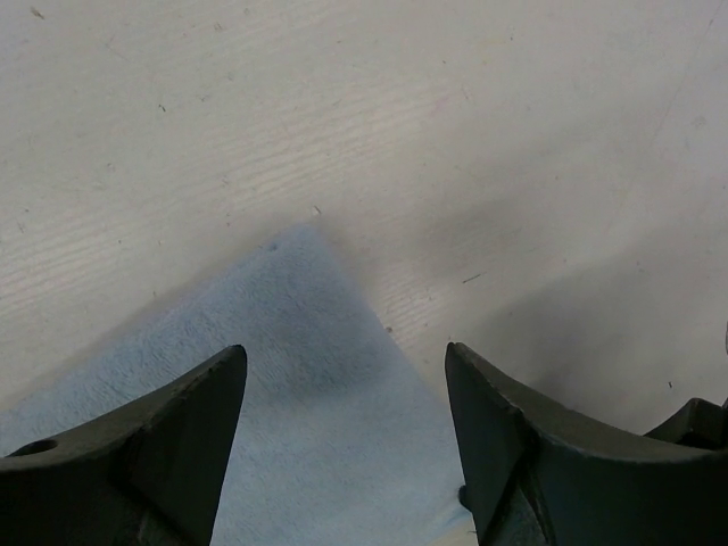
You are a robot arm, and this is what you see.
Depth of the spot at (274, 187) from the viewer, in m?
0.194 m.
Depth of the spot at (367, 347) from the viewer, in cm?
21.2 cm.
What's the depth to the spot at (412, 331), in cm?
21.6 cm.
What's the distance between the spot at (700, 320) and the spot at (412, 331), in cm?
17.2 cm.
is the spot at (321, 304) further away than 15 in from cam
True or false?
False.
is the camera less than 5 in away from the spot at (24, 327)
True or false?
False.
